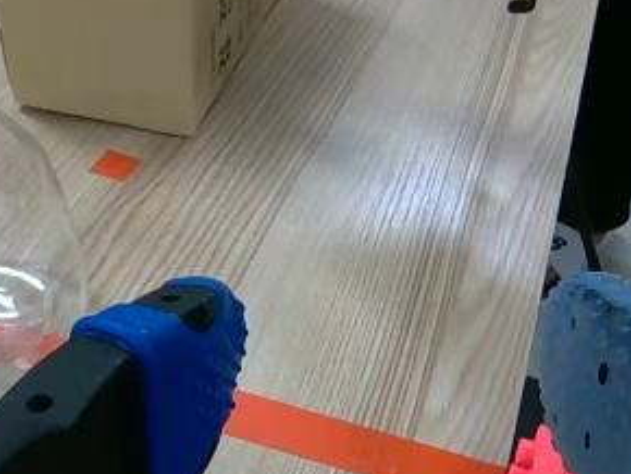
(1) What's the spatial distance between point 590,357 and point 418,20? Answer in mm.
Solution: ~427 mm.
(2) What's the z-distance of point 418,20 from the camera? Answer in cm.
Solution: ~52.7 cm.
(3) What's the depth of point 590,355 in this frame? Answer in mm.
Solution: ~128 mm.
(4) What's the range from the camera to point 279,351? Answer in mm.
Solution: ~334 mm.
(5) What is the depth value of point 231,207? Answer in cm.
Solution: ~39.4 cm.
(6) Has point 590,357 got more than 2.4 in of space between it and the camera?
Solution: Yes.
